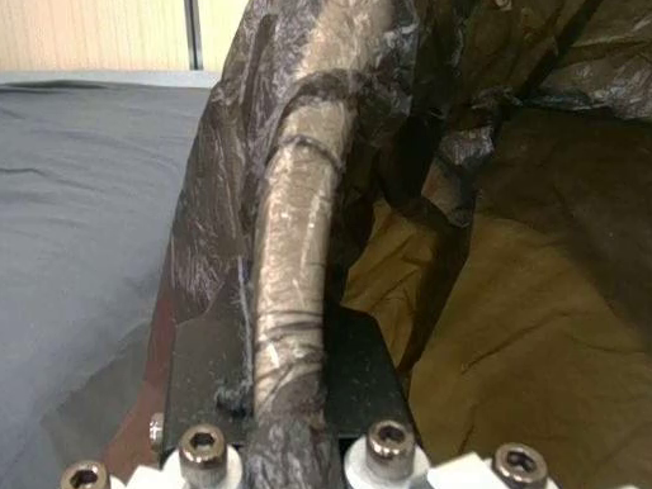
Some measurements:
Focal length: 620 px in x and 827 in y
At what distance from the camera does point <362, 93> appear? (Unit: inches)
Around 4.6 in.
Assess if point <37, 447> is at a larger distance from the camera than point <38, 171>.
No.
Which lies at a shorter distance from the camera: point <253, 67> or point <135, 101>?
Point <253, 67>.
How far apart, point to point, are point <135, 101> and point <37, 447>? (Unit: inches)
Around 22.1 in.
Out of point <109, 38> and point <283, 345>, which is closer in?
Point <283, 345>.
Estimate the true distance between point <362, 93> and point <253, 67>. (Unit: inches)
Around 1.1 in.
